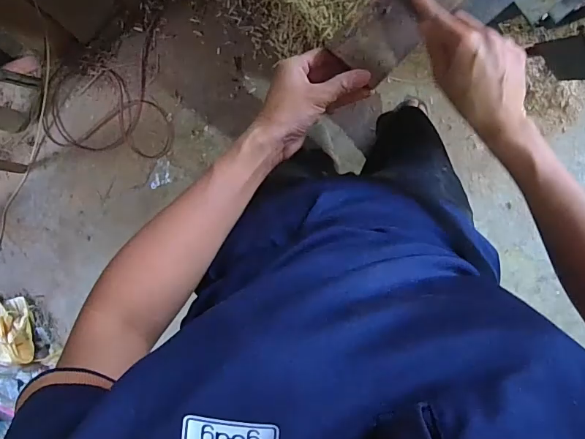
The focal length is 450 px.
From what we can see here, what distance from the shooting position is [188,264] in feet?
1.179

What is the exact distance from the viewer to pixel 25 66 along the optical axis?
1.194 m

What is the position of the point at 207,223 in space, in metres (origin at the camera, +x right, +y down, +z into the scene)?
(-0.072, 0.004, 0.377)

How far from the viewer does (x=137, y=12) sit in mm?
1153

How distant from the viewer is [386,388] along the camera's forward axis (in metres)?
0.176

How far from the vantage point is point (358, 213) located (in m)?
0.379

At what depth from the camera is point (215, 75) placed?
1.218 meters

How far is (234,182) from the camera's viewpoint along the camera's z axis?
388 mm

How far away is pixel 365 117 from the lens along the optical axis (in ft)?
3.941

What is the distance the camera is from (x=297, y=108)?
400mm

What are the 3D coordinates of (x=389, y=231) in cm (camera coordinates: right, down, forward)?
(8.0, 1.0, 36.8)

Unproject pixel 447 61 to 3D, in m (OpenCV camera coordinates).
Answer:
(0.135, -0.140, 0.365)

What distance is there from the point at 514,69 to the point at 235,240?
0.296m

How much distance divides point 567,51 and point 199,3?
96.2 cm
